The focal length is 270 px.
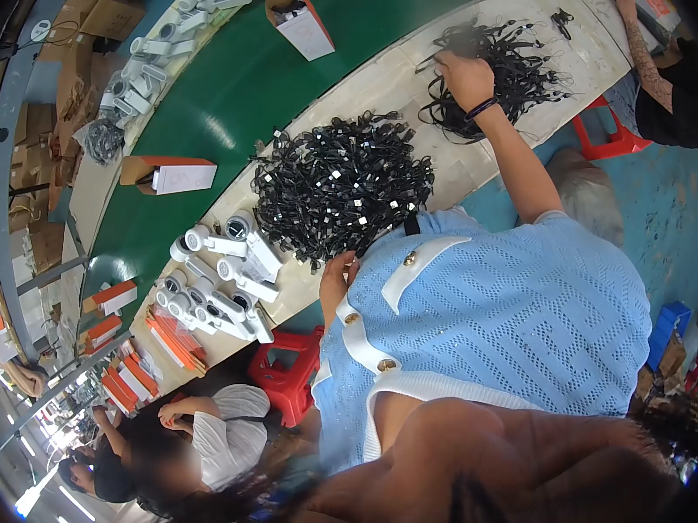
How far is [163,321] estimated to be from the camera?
70.0cm

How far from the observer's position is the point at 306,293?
24.80 inches

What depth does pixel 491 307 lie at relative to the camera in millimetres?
176

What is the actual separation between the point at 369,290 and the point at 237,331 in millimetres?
522

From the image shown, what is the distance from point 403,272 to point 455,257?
0.173 feet

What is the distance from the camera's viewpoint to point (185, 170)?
49.0cm

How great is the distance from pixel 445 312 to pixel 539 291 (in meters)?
0.082

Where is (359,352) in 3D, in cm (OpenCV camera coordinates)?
(1.0, 8.9, 25.2)

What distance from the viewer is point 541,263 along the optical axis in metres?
0.165

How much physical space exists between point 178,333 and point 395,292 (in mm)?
763

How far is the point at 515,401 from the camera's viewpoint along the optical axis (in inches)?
5.22

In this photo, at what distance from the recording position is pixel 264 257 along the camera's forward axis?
605 millimetres

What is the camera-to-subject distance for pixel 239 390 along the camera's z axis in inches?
38.32

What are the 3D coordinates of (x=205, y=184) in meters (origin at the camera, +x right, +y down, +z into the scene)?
(-0.349, -0.187, 0.572)

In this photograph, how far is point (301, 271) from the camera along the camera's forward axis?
2.021ft

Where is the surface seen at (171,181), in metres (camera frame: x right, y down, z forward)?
(-0.378, -0.168, 0.465)

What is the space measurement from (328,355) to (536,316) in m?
0.241
